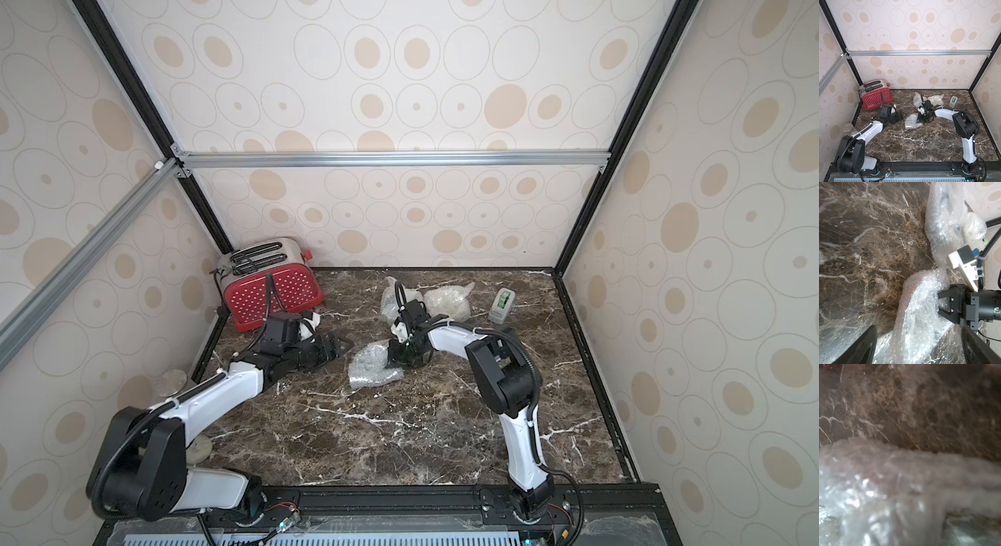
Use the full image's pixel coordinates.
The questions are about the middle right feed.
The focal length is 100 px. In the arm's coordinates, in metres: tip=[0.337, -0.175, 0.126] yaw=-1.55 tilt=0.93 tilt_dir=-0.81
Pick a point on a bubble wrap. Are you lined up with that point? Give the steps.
Bubble wrap: pixel (921, 308)
Spot straight below the gripper: (872, 310)
Offset right in the picture ~ 0.056 m
Offset up in the picture ~ 0.003 m
Picture right, in the arm's axes = (cos(yaw), sin(yaw)) = (cos(-1.55), sin(-1.55)) = (0.021, -1.000)
Picture up, in the arm's axes = (-sin(yaw), cos(yaw)) = (1.000, 0.021)
Move = offset right * picture right + offset up * picture up = 0.056 * (0.021, -1.000) + 0.003 * (1.000, 0.021) = (0.004, -0.056) m
Target = tip + move = (0.337, -0.175) + (0.004, -0.056) = (0.341, -0.231) m
Length of the move = sqrt(0.004**2 + (-0.056)**2) = 0.056 m
Lined up (within 0.02 m)? 0.056 >= 0.02, so no
